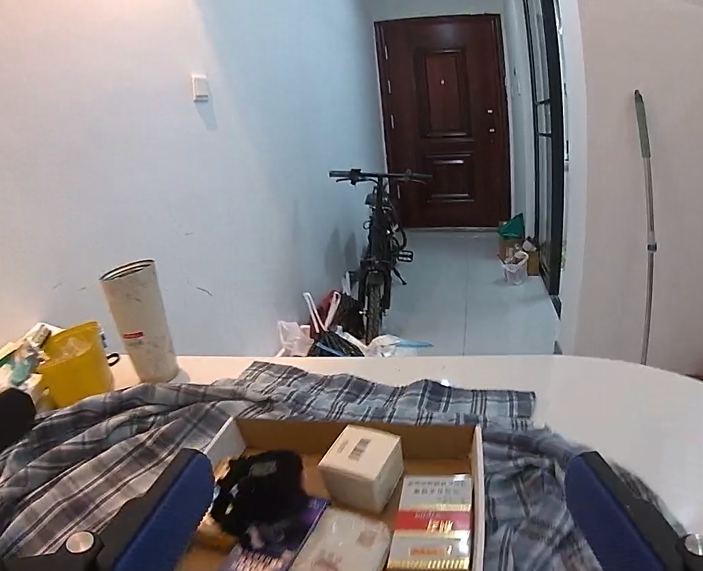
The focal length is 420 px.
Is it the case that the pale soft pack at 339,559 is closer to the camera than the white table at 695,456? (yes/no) Yes
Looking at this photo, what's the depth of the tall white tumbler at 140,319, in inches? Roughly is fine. I'd say 20 in.
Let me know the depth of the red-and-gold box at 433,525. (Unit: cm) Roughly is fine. Approximately 25 cm.
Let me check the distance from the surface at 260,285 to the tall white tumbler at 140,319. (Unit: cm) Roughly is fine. I get 121 cm.
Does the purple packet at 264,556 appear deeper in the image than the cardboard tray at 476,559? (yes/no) Yes
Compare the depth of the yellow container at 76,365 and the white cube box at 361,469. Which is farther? I think the yellow container.
